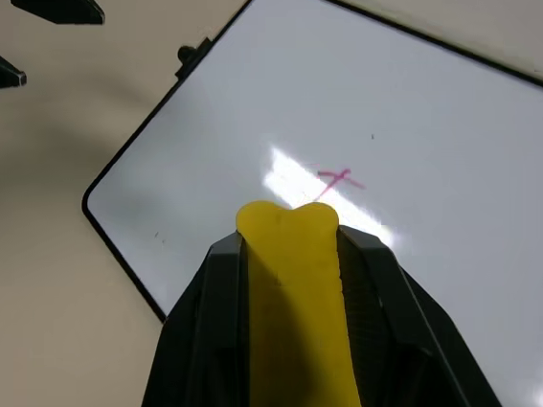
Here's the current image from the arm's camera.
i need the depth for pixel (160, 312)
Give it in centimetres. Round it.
20 centimetres
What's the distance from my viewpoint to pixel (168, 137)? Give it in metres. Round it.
0.23 metres
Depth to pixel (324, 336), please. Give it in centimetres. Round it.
9 centimetres
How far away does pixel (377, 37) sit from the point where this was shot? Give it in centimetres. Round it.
21 centimetres
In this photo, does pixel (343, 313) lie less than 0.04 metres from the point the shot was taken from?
No
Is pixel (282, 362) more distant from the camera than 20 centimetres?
No
